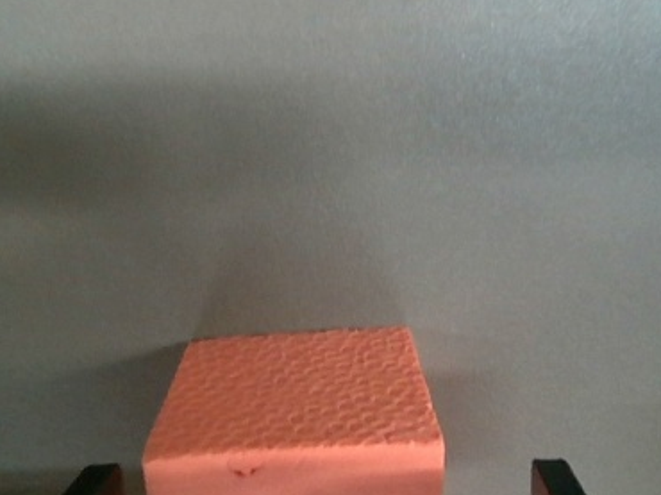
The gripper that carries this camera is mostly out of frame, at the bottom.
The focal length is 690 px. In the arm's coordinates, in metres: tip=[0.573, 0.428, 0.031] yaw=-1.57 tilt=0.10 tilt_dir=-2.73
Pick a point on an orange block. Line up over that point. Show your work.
Orange block: at (295, 453)
Going straight down, the gripper lands at: (328, 474)
Gap right in the image ≈ -0.005 m
Gap up in the image ≈ 0.023 m
Image right, in the arm's axes = (cos(yaw), sin(yaw)) = (cos(-1.57), sin(-1.57)) = (0.001, -1.000)
Image up, in the arm's axes = (-sin(yaw), cos(yaw)) = (1.000, 0.001)
Move = gap right × image right + gap up × image up = -0.005 × (0.001, -1.000) + 0.023 × (1.000, 0.001) = (0.023, 0.005) m
New position = tip + move = (0.573, 0.428) + (0.023, 0.005) = (0.596, 0.433) m
Length of the move = √(0.023² + 0.005²) = 0.024 m
Already lined up (within 0.02 m)? 0.024 ≥ 0.02, so no
